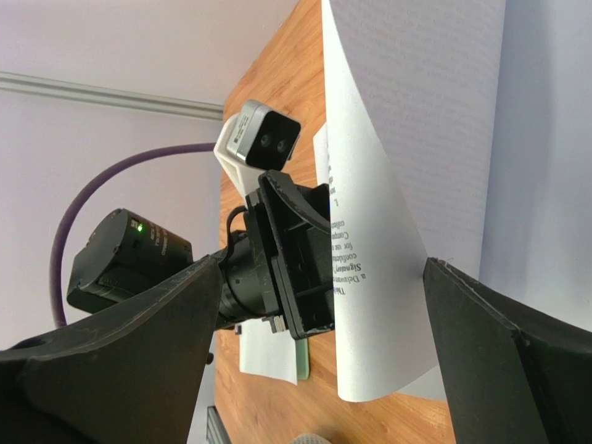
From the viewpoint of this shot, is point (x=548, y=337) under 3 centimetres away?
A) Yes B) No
B

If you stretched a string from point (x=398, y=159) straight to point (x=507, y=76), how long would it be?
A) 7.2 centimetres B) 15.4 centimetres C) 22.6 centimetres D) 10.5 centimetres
D

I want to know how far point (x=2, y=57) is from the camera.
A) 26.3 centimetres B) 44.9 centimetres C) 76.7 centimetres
C

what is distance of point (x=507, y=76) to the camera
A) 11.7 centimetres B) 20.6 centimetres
B

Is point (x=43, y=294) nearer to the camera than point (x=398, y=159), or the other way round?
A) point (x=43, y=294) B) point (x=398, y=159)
B

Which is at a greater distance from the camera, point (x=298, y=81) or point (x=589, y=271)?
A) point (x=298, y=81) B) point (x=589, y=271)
A

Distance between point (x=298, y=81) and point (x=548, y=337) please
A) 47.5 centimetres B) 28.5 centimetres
A

